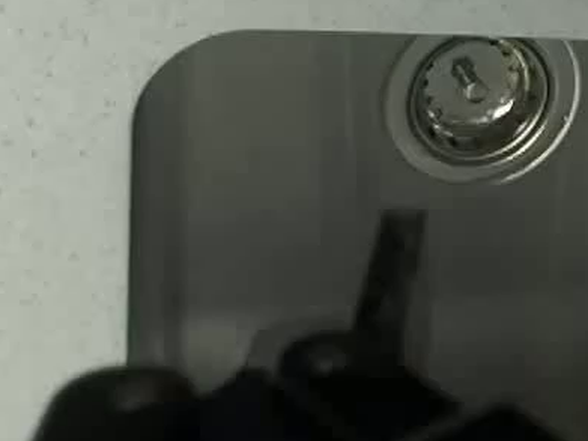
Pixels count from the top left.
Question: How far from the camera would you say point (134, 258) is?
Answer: 0.47 meters

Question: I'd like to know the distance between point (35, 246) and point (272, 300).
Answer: 0.24 meters

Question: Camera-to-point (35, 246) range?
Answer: 0.46 meters

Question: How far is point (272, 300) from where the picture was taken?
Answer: 0.68 meters

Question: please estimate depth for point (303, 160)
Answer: 0.64 meters

